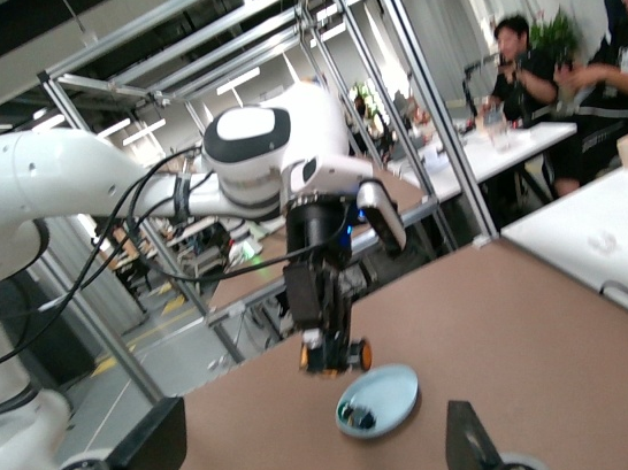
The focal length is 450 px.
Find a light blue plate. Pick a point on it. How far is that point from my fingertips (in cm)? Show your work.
Where the fingertips would meet: at (320, 409), depth ≈ 16.4 cm
Light blue plate: at (387, 390), depth ≈ 93.1 cm
Forward = object depth - fingertip depth = 93.1 - 16.4 = 76.7 cm
Right of the fingertips ≈ 8.8 cm
Down from the fingertips ≈ 23.9 cm
Distance = √(forward² + right² + down²) = √(76.7² + 8.8² + 23.9²) = 80.8 cm
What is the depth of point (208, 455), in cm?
104.6
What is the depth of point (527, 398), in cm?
75.5
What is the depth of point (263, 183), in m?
0.568
